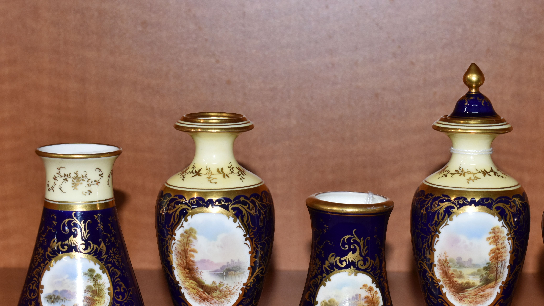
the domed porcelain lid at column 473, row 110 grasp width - 4.5 cm.
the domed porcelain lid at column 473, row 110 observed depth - 72.9 cm.
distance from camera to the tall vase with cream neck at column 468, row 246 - 71.7 cm.
